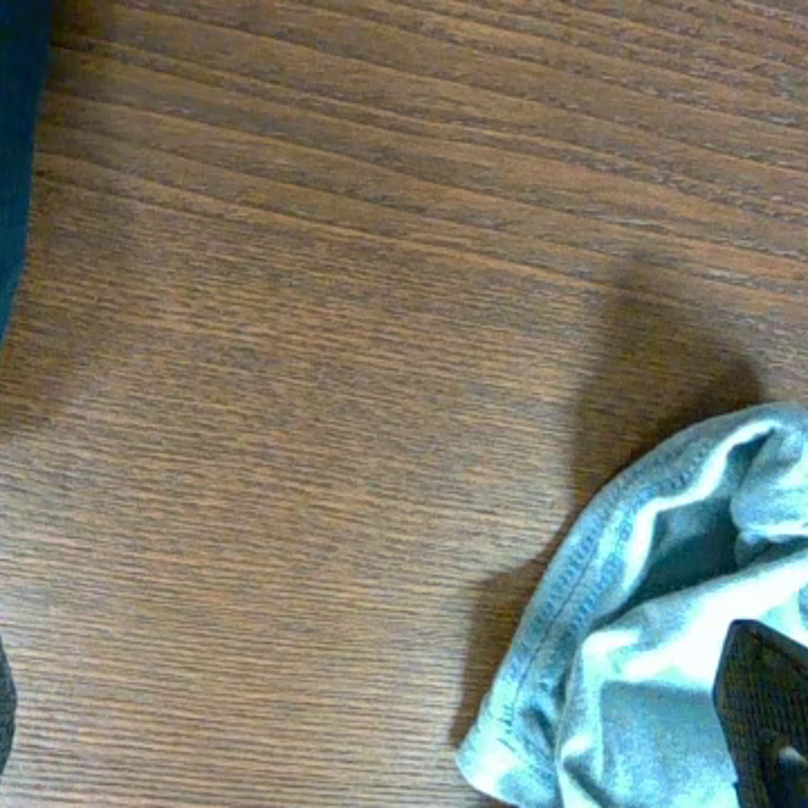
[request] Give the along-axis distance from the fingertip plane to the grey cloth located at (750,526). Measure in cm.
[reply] approximately 5.3 cm
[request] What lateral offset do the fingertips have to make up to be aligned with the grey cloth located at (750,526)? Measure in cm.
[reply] 7.9 cm to the right
